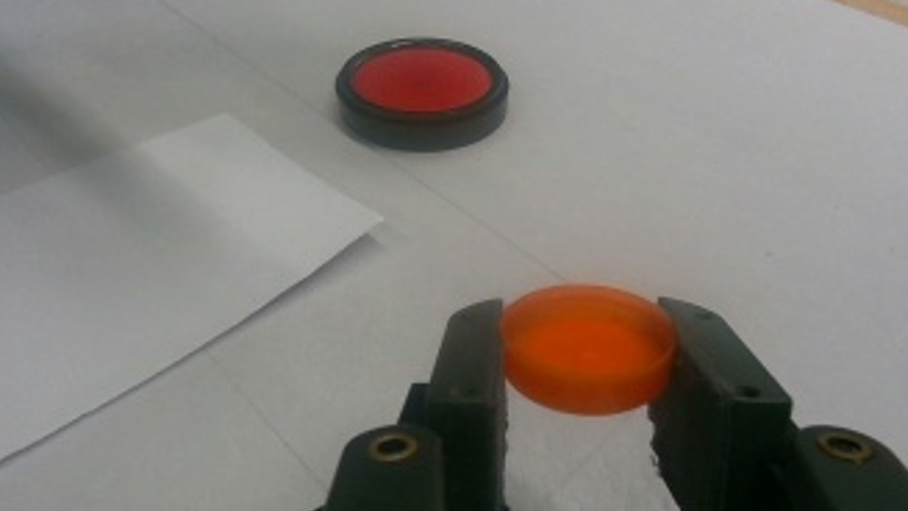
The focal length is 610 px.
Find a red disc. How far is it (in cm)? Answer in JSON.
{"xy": [417, 79], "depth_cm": 24.2}
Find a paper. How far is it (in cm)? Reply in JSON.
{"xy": [109, 267], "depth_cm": 17.9}
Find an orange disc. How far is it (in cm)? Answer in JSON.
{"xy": [587, 334], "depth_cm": 8.8}
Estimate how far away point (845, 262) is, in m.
0.202
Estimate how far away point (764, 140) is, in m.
0.250
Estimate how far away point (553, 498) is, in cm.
14.0
